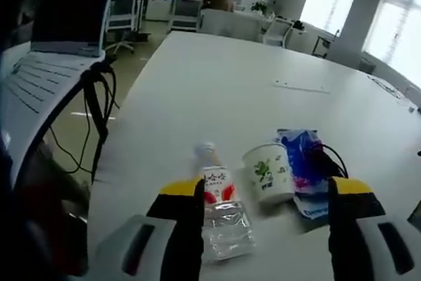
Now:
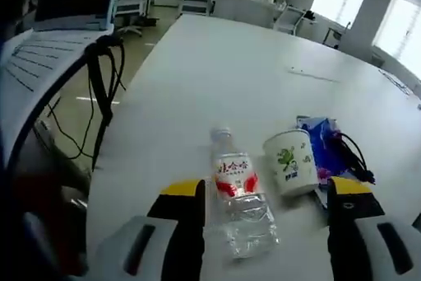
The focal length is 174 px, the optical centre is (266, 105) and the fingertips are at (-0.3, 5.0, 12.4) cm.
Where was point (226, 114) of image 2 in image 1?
[212, 128]
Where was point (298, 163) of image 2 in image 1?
[273, 174]
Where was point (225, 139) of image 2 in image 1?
[207, 154]
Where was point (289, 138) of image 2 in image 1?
[265, 151]
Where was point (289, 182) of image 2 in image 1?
[265, 191]
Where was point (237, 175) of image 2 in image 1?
[216, 185]
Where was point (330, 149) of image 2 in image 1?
[309, 159]
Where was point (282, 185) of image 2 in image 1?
[259, 194]
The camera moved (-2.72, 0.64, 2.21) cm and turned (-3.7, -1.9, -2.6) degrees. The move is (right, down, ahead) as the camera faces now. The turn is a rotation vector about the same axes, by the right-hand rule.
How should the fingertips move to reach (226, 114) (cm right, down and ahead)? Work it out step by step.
Match in image 1: (212, 128)
Lens distortion: small
Without the rotation = (212, 128) rotated by (3.7, 1.9, 2.6) degrees = (218, 114)
Disparity in x = 218 - 226 = -8 px, too small to triangulate
Estimated depth ≈ 32.3 cm
Right of the camera ≈ -7.6 cm
Down from the camera ≈ 1.7 cm
From the fingertips = (right, down, depth) - fingertips = (-7.6, 1.7, 32.3) - (-0.3, 5.0, 12.4) = (-7.3, -3.3, 19.9) cm
Is that point where the fingertips would close? no
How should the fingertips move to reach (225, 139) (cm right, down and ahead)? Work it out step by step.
Match in image 1: (207, 154)
Lens distortion: too large to triangulate
Estimated depth ≈ 21.7 cm
Right of the camera ≈ -5.3 cm
Down from the camera ≈ 4.4 cm
From the fingertips = (right, down, depth) - fingertips = (-5.3, 4.4, 21.7) - (-0.3, 5.0, 12.4) = (-5.0, -0.6, 9.3) cm
Is that point where the fingertips would close? no
